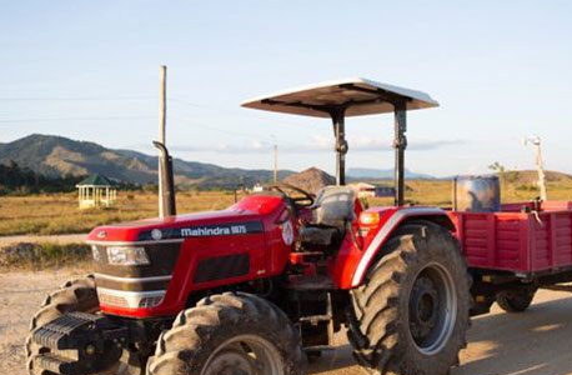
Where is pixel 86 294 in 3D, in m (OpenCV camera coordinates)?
(-1.55, 0.83, 4.89)

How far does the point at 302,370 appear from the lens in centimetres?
412

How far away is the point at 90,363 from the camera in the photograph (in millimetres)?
4164

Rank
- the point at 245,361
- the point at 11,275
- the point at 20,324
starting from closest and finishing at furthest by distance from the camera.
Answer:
the point at 245,361 → the point at 20,324 → the point at 11,275

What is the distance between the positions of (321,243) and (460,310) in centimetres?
141

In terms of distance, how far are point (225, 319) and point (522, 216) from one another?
3822 mm

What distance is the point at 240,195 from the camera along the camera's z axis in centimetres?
691

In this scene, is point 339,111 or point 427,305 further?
point 339,111

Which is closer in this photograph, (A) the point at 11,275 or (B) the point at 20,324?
(B) the point at 20,324

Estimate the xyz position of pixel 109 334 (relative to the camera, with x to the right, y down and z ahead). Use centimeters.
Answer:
(-119, 99, 422)

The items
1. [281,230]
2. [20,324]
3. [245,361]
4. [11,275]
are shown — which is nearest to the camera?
[245,361]

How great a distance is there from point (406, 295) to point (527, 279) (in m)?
2.02

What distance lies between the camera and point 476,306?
6663 millimetres

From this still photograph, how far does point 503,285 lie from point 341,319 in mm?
2371

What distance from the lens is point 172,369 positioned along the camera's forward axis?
3.65 meters

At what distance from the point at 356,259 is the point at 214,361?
5.32 ft

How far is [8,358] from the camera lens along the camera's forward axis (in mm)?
6556

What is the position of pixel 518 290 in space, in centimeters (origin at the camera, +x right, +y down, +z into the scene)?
(277, 123, 720)

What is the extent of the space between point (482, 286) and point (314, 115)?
2.64 m

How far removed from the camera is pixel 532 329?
7.30 meters

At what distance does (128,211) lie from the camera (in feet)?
118

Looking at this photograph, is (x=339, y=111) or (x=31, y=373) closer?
(x=31, y=373)

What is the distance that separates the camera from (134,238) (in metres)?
4.15
